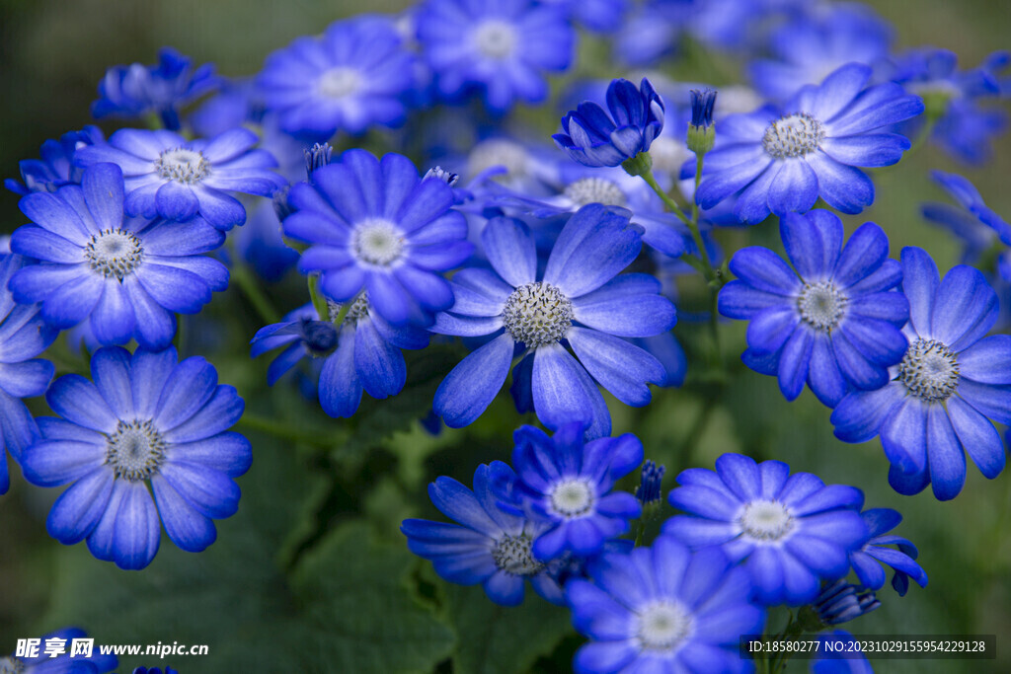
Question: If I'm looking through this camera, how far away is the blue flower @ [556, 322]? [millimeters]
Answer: around 198 mm

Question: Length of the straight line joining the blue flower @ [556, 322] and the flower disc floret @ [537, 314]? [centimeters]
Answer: around 0.3 cm

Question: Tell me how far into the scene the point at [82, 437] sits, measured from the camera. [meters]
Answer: around 0.194 m

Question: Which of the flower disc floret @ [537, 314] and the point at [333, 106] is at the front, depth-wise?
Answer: the flower disc floret @ [537, 314]

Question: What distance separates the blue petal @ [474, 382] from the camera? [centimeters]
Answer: around 19.4 cm

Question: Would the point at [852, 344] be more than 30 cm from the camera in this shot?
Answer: no

